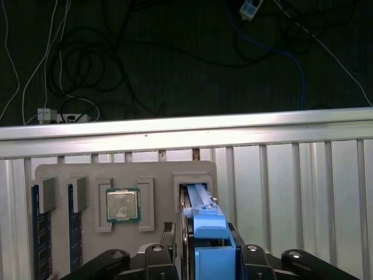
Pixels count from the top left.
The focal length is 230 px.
The grey tray near (157, 175) appears at a camera distance of 10.4 in.
Weighing the disk near (209, 224) against the point at (285, 188) for camera distance, the nearer is the disk near (209, 224).
The ribbed metal table near (291, 192) appears at a camera distance of 10.9 in.
The 3D distance between the disk near (209, 224) and the ribbed metal table near (291, 192) comes to 7.8 in.
The distance of the grey tray near (157, 175) from the point at (285, 188) is about 6.1 in.
Between the point at (264, 220) and the point at (278, 78), the lens is nearest to the point at (264, 220).
Comparing how far the point at (202, 133) and the point at (142, 90) are from the camera, the nearer is the point at (202, 133).
The square silver chip near (121, 204) sits 9.9 in from the camera.
